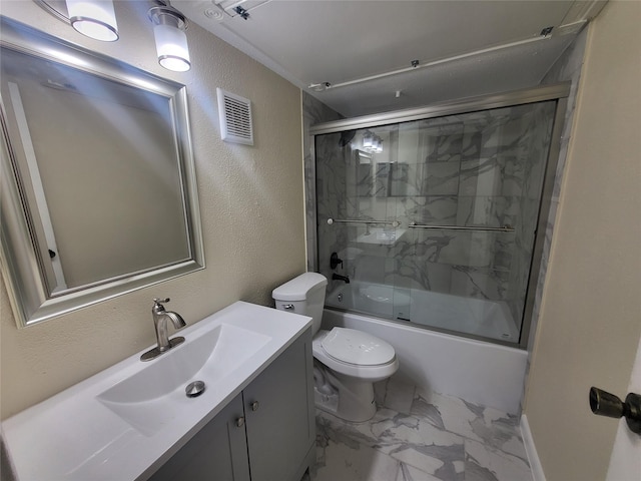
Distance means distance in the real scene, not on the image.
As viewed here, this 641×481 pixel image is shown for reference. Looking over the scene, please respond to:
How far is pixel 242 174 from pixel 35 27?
2.64 feet

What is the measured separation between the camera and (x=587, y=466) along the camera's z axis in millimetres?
828

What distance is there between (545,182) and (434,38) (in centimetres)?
94

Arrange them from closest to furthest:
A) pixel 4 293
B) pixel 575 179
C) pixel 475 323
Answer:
1. pixel 4 293
2. pixel 575 179
3. pixel 475 323

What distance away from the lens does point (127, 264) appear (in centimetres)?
93

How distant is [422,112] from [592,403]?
1609 mm

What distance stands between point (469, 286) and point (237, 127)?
2233 millimetres

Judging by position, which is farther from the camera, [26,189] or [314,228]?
[314,228]

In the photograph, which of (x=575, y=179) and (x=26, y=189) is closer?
(x=26, y=189)

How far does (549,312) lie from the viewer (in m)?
1.27

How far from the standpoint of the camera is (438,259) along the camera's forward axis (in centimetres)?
238

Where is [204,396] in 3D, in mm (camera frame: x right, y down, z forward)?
(-344, 463, 759)

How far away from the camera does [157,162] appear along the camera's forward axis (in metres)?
1.01

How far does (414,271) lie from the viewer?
2438 mm

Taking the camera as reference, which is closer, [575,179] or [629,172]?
[629,172]

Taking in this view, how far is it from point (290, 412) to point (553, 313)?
51.2 inches

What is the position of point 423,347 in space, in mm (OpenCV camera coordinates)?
(729, 758, 1816)

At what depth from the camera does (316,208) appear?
6.98 ft

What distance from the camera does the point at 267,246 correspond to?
161 cm

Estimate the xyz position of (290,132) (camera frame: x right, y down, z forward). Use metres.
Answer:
(-0.20, -0.73, 1.74)

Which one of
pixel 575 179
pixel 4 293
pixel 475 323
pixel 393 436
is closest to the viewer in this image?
pixel 4 293

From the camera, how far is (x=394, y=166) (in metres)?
2.29

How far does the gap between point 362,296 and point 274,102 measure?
1.71 m
